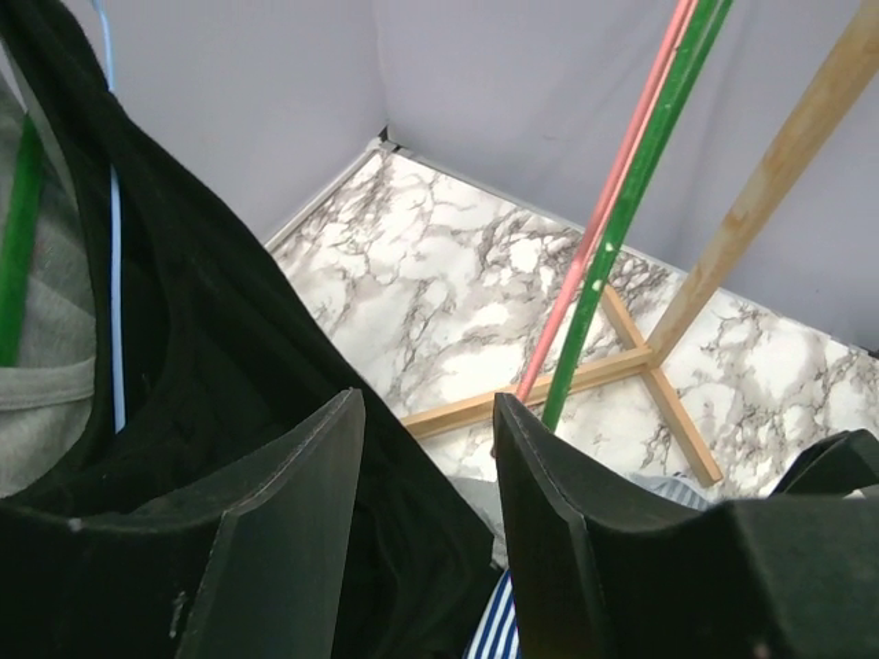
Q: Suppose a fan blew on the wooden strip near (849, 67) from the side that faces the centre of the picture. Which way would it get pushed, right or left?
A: Right.
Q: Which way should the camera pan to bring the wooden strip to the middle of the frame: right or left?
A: Right.
